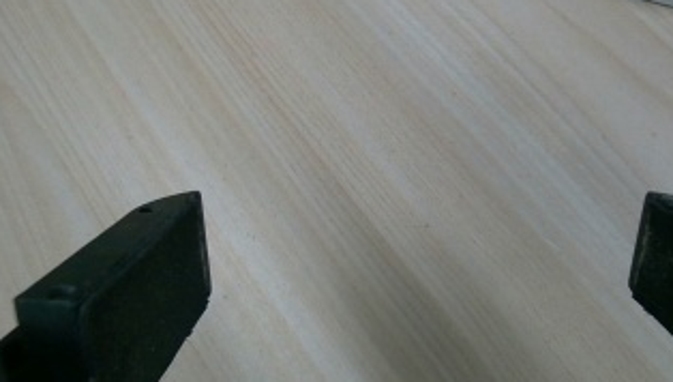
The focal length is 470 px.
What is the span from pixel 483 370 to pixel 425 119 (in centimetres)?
8.3

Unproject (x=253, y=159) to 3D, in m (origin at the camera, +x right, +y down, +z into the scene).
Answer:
(-0.028, -0.011, 0.166)

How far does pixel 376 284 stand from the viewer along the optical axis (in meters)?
0.150

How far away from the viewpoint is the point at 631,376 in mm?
132

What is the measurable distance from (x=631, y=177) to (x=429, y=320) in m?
0.081

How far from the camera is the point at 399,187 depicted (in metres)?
0.155

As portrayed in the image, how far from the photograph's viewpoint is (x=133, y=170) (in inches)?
6.80

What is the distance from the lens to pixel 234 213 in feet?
0.535

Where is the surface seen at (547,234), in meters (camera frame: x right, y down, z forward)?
(0.068, 0.014, 0.144)

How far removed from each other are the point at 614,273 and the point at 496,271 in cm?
3.6

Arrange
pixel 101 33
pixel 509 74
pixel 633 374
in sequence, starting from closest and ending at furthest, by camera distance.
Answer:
pixel 633 374 → pixel 509 74 → pixel 101 33

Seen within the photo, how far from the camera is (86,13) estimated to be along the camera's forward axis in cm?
19.1

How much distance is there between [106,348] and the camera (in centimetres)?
6.4

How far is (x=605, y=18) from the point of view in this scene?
6.13 inches

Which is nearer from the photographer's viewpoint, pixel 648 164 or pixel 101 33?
pixel 648 164

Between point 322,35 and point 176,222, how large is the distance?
11.2cm

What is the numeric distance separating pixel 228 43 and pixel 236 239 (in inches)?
2.91

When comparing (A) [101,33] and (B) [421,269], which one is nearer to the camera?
(B) [421,269]

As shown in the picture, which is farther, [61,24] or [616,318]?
[61,24]

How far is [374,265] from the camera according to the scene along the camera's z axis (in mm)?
151

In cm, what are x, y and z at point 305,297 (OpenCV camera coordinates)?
(-1.0, 3.4, 15.3)

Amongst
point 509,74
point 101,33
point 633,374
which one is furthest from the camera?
point 101,33

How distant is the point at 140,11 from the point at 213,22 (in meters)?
0.031
